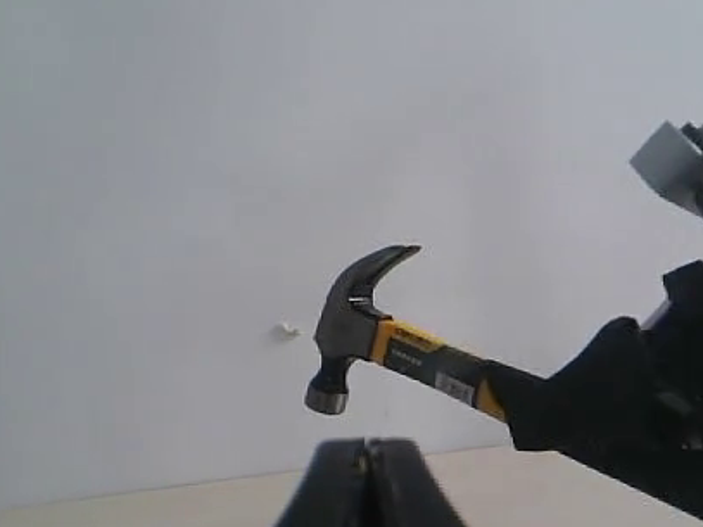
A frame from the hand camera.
The spot at pixel (x=247, y=6) sits 62.5 cm from the camera.
The camera depth at the spot at pixel (x=88, y=121) is 61.6 cm.
The range from the camera to the spot at pixel (x=639, y=277) is 77.5 cm.
The spot at pixel (x=539, y=2) appears at a camera distance of 68.5 cm.
The distance between the lens and the spot at pixel (x=330, y=71) is 65.3 cm.
From where the picture was taken, the spot at pixel (x=133, y=325) is about 66.0 cm away.
